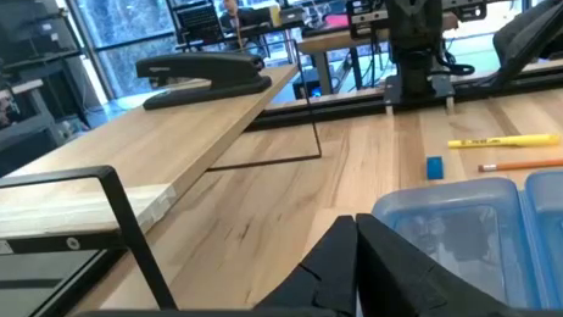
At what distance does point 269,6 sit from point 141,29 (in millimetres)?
1352

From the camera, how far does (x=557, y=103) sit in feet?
1.91

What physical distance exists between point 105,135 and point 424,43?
0.51 metres

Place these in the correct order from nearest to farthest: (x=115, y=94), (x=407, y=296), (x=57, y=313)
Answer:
(x=407, y=296) < (x=57, y=313) < (x=115, y=94)

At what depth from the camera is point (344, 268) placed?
7.2 cm

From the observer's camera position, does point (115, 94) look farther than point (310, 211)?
Yes

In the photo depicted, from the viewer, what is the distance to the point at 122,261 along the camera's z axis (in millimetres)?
481

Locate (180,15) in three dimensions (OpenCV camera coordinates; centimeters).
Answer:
(-89.5, -128.7, 364.9)

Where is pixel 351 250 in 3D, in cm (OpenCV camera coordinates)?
(1.5, 1.9, 8.0)

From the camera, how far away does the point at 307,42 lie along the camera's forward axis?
1942mm

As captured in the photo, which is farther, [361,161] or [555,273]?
[361,161]

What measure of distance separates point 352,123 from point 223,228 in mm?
332

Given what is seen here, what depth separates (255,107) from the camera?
1.306 ft

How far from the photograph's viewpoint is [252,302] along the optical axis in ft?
1.16

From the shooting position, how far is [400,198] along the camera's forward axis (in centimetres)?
41.8

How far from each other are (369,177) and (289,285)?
1.511ft

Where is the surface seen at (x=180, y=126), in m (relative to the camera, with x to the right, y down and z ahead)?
(-0.093, -0.030, 0.381)

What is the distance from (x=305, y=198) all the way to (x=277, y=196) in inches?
1.68

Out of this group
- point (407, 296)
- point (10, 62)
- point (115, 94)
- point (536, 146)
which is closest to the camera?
point (407, 296)

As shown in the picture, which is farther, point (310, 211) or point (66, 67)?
point (66, 67)

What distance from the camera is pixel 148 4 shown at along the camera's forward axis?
3877mm

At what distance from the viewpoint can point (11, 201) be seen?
10.74 inches

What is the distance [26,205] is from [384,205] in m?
0.31
